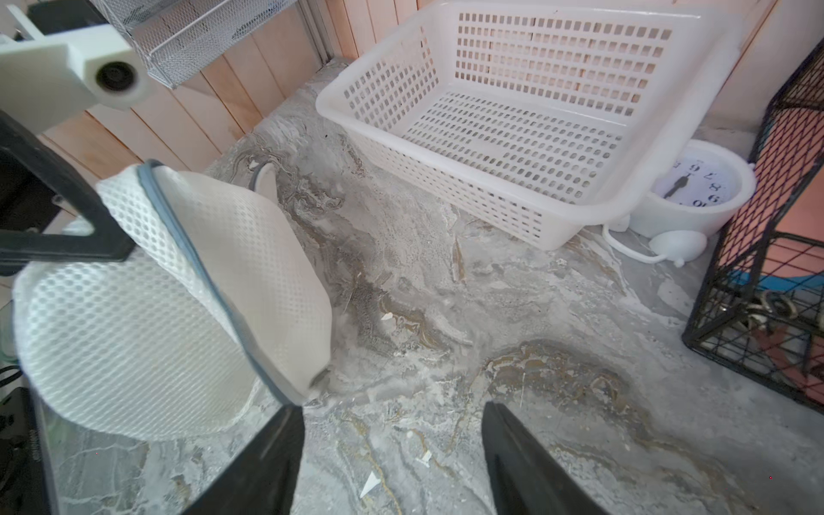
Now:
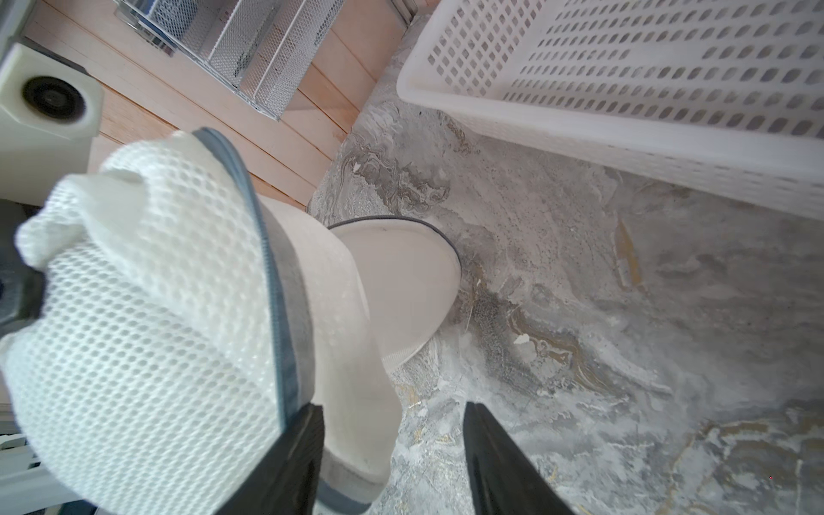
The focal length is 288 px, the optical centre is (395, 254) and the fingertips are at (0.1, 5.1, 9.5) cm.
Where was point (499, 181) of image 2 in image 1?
[384, 202]
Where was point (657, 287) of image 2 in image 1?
[471, 281]
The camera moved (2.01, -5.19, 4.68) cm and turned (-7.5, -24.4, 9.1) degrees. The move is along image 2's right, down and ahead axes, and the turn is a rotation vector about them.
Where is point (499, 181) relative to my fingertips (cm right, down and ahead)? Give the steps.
In image 1: (384, 202)
Lens distortion: small
Without the rotation = (384, 202) rotated by (7.5, 24.4, -9.1) degrees = (501, 148)
Parallax in y = 148 - 181 = -33 px
Pixels from centre = 148 - 254 = -106 px
Depth = (focal length × move down - pixels from centre × move ahead) / parallax = (288 × (-5.19) - (-106) × 4.68) / (-33) = (-1494.72 - (-496.08)) / (-33) = -998.64 / (-33) = 30.3 cm
Right of the camera ≈ 11.0 cm
Down from the camera ≈ -7.1 cm
From the fingertips = (right, down, depth) - fingertips = (11.0, -7.1, 30.3) - (0.1, 5.1, 9.5) = (10.9, -12.2, 20.8) cm
Is that point where the fingertips would close? no
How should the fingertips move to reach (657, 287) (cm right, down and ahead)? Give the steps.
In image 1: (471, 281)
Lens distortion: small
Without the rotation = (471, 281) rotated by (7.5, 24.4, -9.1) degrees = (630, 218)
Parallax in y = 218 - 287 = -69 px
Pixels from centre = 218 - 254 = -36 px
Depth = (focal length × move down - pixels from centre × move ahead) / parallax = (288 × (-5.19) - (-36) × 4.68) / (-69) = (-1494.72 - (-168.48)) / (-69) = -1326.24 / (-69) = 19.2 cm
Right of the camera ≈ 17.6 cm
Down from the camera ≈ 2.1 cm
From the fingertips = (right, down, depth) - fingertips = (17.6, 2.1, 19.2) - (0.1, 5.1, 9.5) = (17.5, -3.0, 9.7) cm
Is that point where the fingertips would close? no
